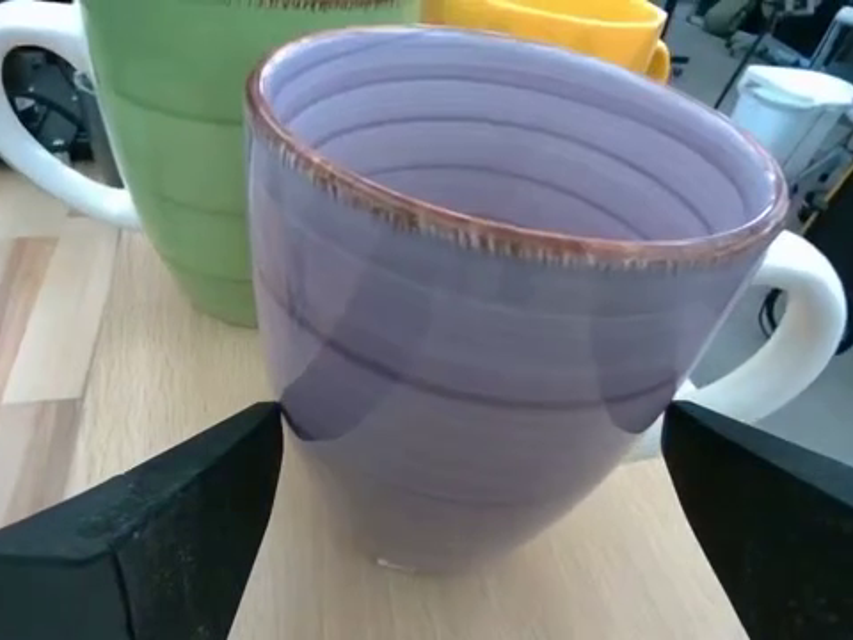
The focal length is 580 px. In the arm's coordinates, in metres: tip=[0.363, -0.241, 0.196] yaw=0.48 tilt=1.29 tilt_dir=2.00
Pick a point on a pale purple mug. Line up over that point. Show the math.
Pale purple mug: at (510, 283)
Going straight down, the gripper lands at: (432, 573)
Offset right in the image ≈ -0.008 m (measured parallel to the ground, though from here the point appears right of the landing spot)
Offset up in the image ≈ -0.020 m (measured parallel to the ground, though from here the point appears above the landing spot)
Image right, in the arm's axes = (cos(yaw), sin(yaw)) = (cos(0.48), sin(0.48)) = (0.887, 0.462)
Image up, in the arm's axes = (-sin(yaw), cos(yaw)) = (-0.462, 0.887)
Move = offset right × image right + offset up × image up = -0.008 × (0.887, 0.462) + (-0.020) × (-0.462, 0.887) = (0.002, -0.021) m
Goal = tip + move = (0.363, -0.241) + (0.002, -0.021) = (0.365, -0.262) m
Distance to move = √(0.002² + (-0.021)²) = 0.021 m
Lined up before the move (within 0.02 m)? 0.021 ≥ 0.02, so no
